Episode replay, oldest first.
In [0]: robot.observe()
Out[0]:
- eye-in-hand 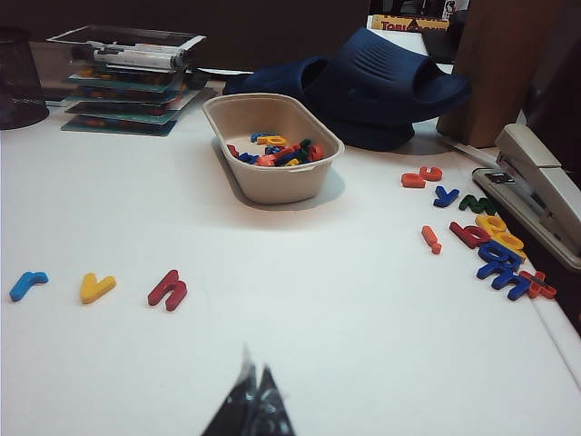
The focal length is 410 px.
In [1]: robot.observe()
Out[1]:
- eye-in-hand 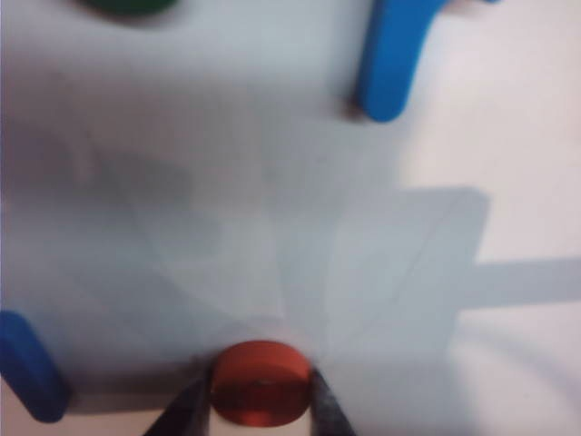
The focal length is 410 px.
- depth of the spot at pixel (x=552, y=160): 71 mm
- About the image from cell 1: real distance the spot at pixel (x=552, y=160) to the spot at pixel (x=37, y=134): 83 mm
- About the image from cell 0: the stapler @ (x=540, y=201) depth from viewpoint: 379 mm
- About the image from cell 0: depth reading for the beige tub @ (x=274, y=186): 366 mm
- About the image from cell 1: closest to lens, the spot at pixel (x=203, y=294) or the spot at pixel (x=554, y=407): the spot at pixel (x=203, y=294)
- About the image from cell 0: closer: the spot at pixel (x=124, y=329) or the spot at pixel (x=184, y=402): the spot at pixel (x=184, y=402)
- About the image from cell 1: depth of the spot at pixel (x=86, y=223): 71 mm
